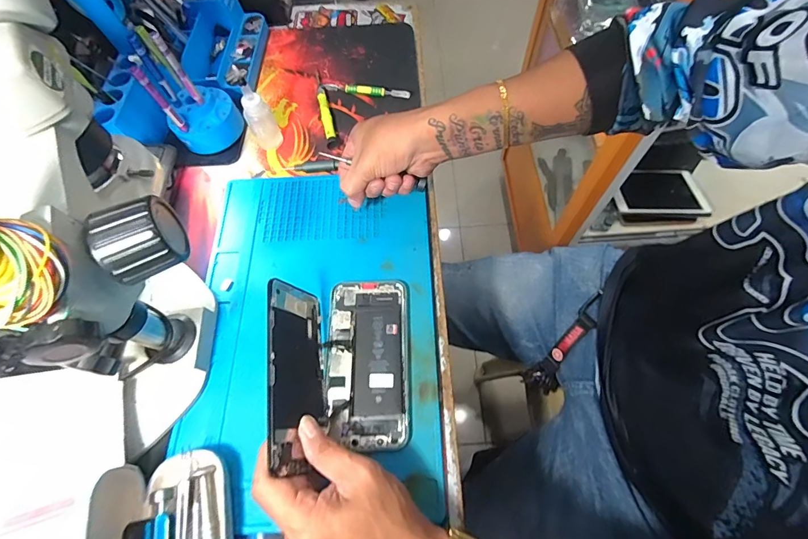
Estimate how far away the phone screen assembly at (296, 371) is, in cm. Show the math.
Edge pixels: (295, 287), (293, 476)
True size parallel to the image plane ≈ 15.5 cm
Apparent size = √((295 − 293)² + (476 − 287)²) = 189 px
Focal length ≈ 400 px
Distance from the camera = focal length × true size / apparent size = 400 × 15.5 / 189 = 32.8 cm
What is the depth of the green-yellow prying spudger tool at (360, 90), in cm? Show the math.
Edge pixels: (321, 86), (411, 96)
True size parallel to the image plane ≈ 12.0 cm
Apparent size = √((411 − 321)² + (96 − 86)²) = 91 px
Distance from the camera = focal length × true size / apparent size = 400 × 12.0 / 91 = 52.7 cm
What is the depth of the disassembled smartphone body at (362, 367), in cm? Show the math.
Edge pixels: (367, 282), (369, 454)
True size parallel to the image plane ≈ 15.9 cm
Apparent size = √((369 − 367)² + (454 − 282)²) = 172 px
Distance from the camera = focal length × true size / apparent size = 400 × 15.9 / 172 = 37.0 cm
